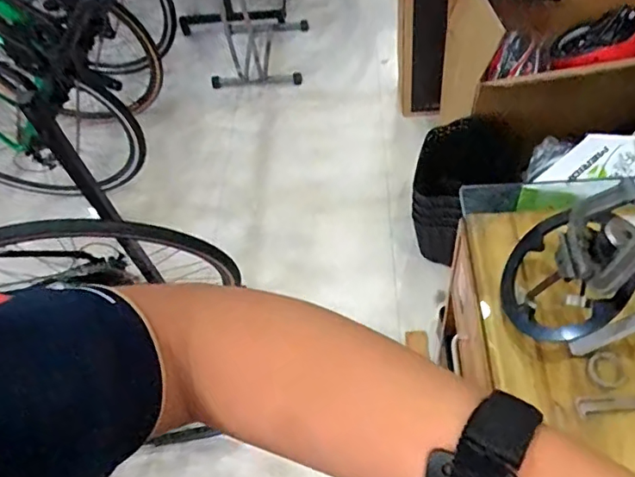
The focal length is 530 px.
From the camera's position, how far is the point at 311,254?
6.048 ft

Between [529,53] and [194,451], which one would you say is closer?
[194,451]

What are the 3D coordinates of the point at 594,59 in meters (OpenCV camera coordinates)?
(0.817, -0.528, 1.530)

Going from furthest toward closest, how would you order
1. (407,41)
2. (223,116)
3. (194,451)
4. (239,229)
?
(223,116) > (407,41) > (239,229) > (194,451)

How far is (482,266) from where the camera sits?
2.591ft

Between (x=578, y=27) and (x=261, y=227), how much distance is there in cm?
123.3

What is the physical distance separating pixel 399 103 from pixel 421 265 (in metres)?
0.841

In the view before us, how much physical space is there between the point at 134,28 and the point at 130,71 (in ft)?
0.778

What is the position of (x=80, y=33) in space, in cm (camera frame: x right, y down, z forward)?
(-56.6, -49.2, 130.7)

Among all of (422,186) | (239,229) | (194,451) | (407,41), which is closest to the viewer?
(194,451)

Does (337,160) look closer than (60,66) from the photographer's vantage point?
No

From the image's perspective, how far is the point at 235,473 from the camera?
54.97 inches

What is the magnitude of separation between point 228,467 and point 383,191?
1007 mm

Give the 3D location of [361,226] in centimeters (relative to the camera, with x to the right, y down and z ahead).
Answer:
(15.4, -4.2, 184.6)

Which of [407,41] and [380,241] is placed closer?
[380,241]

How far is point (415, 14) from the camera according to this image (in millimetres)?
1982

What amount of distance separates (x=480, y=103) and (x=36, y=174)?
1.457 m

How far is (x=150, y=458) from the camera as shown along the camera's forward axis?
4.756 ft

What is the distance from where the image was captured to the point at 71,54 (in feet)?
4.678

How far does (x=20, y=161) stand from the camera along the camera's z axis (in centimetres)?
179.4

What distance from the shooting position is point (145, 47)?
8.161ft

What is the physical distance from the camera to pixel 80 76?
5.096 ft

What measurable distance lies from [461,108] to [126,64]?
1519 mm
